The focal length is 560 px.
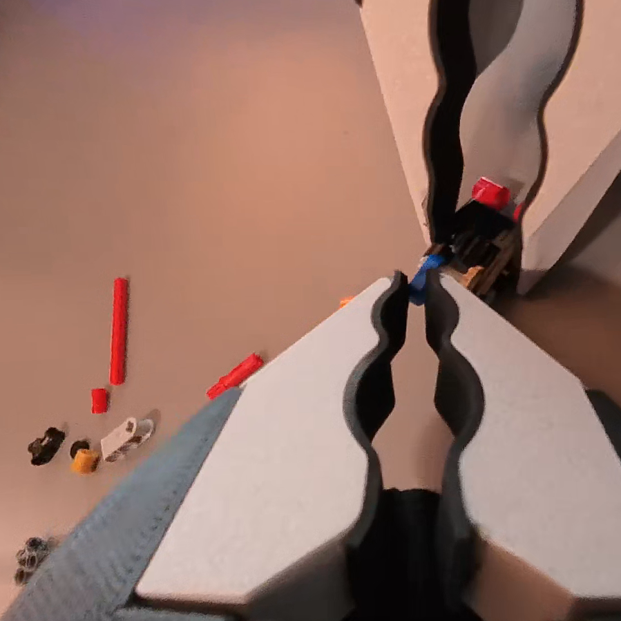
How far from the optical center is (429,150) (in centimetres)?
13.3

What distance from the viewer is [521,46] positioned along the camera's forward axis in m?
0.17

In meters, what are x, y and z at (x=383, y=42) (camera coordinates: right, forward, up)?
(0.018, 0.129, 0.061)

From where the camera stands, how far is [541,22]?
0.17 metres

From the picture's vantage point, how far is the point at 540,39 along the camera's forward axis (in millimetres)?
164

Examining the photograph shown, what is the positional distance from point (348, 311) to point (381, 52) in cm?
6.2

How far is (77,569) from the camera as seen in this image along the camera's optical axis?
71 mm

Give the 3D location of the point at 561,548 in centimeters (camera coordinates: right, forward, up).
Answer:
(3.1, 6.2, -2.9)

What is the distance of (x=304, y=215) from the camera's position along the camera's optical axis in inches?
8.12

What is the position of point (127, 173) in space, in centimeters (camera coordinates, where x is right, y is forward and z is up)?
(-8.1, 28.9, 6.4)

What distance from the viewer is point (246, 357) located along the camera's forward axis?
204mm

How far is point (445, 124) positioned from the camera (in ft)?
0.44

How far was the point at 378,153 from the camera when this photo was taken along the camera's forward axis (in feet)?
0.63
